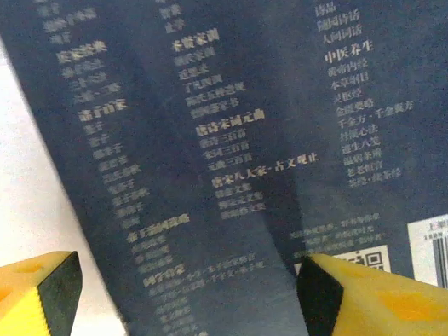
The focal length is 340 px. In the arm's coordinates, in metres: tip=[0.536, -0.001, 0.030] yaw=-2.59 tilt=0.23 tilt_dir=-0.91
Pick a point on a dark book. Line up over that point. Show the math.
Dark book: at (239, 115)
Spot straight below the gripper: (190, 268)
Gap right in the picture: about 0.012 m
Gap up in the picture: about 0.044 m
Picture right, in the arm's axes = (cos(yaw), sin(yaw)) = (cos(-2.59), sin(-2.59)) = (-0.852, -0.524)
Picture up, in the arm's axes = (-sin(yaw), cos(yaw)) = (0.524, -0.852)
Move = gap right * picture right + gap up * picture up = 0.012 * (-0.852, -0.524) + 0.044 * (0.524, -0.852) = (0.013, -0.044) m
Goal = tip + move = (0.536, -0.001) + (0.013, -0.044) = (0.549, -0.045) m
Length of the move = sqrt(0.013^2 + (-0.044)^2) = 0.046 m
Lined up to begin with (within 0.02 m)? 0.046 >= 0.02, so no
